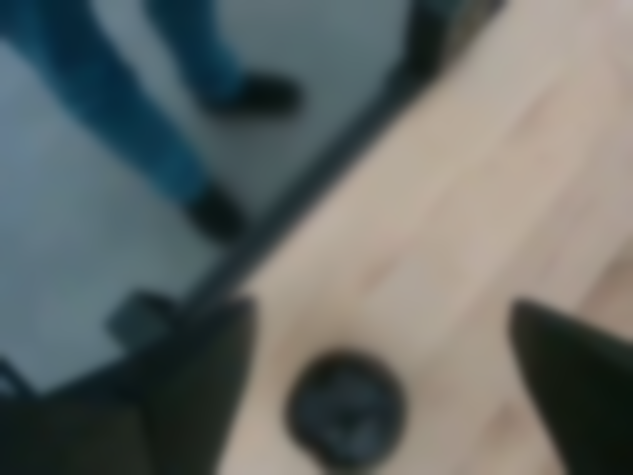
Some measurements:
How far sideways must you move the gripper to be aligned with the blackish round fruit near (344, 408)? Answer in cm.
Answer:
Left by 1.3 centimetres.
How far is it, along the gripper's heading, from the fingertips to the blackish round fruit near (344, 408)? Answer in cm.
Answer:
About 5.0 centimetres.
